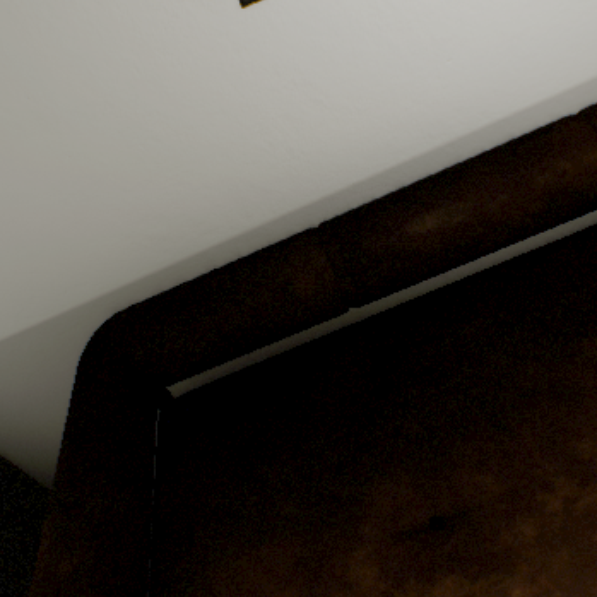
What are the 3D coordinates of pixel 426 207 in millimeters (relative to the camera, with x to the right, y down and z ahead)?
(313, -222, 1339)

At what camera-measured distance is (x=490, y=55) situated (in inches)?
49.9

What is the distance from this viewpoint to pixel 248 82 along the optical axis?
122 cm

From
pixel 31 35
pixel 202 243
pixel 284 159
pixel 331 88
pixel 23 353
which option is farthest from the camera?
pixel 23 353

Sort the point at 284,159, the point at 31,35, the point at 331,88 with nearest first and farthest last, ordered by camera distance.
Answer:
the point at 31,35
the point at 331,88
the point at 284,159

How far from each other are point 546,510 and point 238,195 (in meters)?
0.99

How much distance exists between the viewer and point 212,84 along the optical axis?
3.96 ft

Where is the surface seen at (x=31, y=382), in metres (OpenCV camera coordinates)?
(-0.81, 0.25, 1.66)

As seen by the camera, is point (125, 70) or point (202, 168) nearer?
point (125, 70)

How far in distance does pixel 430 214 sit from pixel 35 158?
931 millimetres

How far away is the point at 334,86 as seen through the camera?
1.25 m

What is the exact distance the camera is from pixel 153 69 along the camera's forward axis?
1.17 metres

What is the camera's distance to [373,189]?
56.5 inches

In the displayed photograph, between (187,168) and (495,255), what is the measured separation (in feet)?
3.07

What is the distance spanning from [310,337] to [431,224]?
576 millimetres

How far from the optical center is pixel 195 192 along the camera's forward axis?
4.46ft

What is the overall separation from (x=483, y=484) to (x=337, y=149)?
85 cm

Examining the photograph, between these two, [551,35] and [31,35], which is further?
[551,35]

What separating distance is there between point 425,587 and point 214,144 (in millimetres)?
1067

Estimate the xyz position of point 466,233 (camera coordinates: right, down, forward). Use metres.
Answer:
(0.41, -0.16, 1.34)

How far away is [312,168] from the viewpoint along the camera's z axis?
1370 mm

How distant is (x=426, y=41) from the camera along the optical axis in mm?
1224

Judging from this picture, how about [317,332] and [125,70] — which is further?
[317,332]
